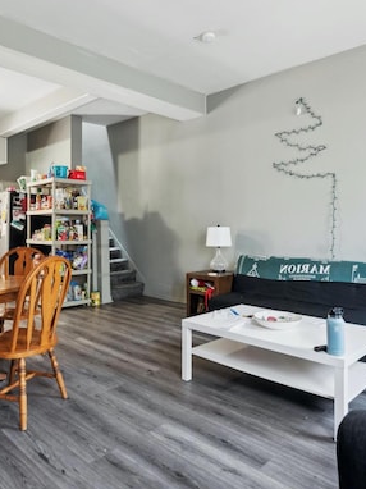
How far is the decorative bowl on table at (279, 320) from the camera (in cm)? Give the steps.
Edge pixels: (251, 317), (300, 320)
True size ~ 33.0 cm
Size in pixels = sqrt((300 - 251)**2 + (320 - 317)**2) = 49 px
Focal length ~ 380 px
Distance = focal length * true size / size in pixels = 380 * 33.0 / 49 = 255.9 cm
